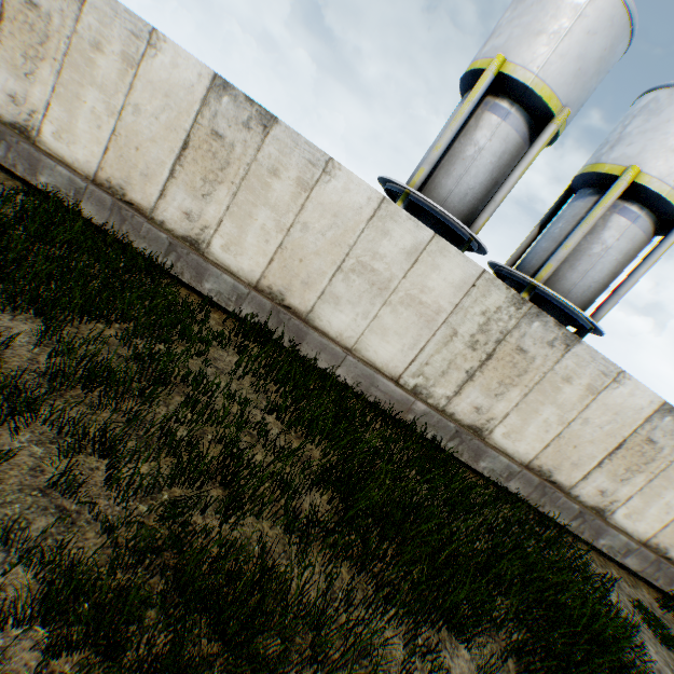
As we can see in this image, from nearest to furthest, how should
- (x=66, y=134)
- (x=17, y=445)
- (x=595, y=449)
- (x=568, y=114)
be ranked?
(x=17, y=445) → (x=66, y=134) → (x=595, y=449) → (x=568, y=114)

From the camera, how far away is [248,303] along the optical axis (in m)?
7.23

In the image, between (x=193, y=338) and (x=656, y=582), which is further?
(x=656, y=582)

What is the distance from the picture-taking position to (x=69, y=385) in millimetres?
3558

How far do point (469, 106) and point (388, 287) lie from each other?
8.31 meters

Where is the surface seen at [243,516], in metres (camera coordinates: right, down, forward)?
(-0.90, 1.71, 3.33)

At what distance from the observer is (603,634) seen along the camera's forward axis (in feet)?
16.9

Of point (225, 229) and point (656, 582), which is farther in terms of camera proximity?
point (656, 582)

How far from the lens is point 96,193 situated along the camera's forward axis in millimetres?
6784

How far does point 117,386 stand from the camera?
405 centimetres

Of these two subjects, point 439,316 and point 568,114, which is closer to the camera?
point 439,316

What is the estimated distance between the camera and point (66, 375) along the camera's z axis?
11.8 feet

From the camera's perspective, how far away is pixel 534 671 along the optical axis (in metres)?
3.85

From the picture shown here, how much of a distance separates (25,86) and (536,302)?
50.5 ft

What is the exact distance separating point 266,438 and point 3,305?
11.1 ft

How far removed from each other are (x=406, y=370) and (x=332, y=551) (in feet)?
14.7

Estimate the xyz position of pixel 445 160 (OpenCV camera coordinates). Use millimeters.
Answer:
(3810, -6194, 12000)

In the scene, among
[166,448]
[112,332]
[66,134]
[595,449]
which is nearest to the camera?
[166,448]

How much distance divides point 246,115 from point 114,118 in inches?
97.9

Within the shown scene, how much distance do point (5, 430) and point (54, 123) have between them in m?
6.50

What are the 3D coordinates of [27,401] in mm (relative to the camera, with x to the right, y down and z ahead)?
(-2717, 566, 3047)

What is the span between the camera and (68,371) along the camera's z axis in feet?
12.5

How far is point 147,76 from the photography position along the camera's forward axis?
6.17 meters
